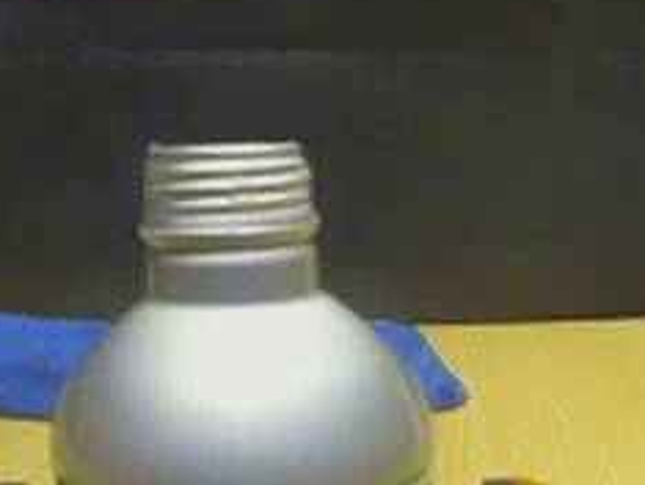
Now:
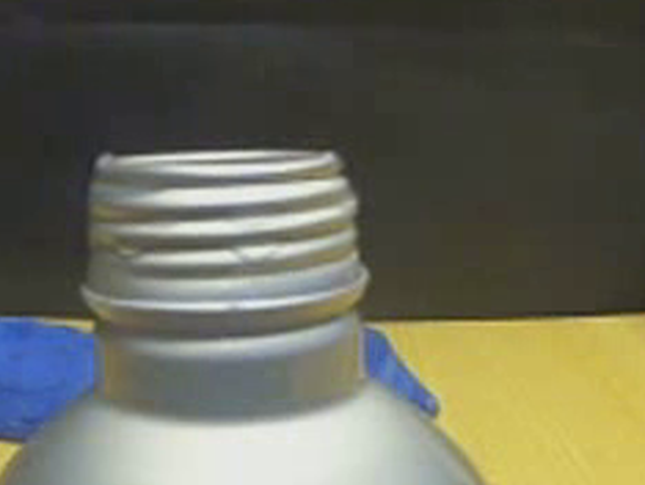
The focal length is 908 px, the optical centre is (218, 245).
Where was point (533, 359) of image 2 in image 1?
[560, 358]
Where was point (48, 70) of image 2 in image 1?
[112, 94]
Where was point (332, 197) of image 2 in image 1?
[278, 176]
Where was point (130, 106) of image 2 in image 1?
[184, 121]
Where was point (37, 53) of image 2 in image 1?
[102, 79]
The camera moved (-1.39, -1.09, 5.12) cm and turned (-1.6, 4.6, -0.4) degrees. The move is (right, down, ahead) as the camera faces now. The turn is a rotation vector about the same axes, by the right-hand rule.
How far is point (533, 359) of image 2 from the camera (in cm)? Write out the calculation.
Same point in image 1: (560, 358)
Lens distortion: too large to triangulate
Estimated depth: about 49.0 cm
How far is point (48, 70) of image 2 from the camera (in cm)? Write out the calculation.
Same point in image 1: (112, 94)
Lens distortion: too large to triangulate
Estimated depth: about 56.7 cm
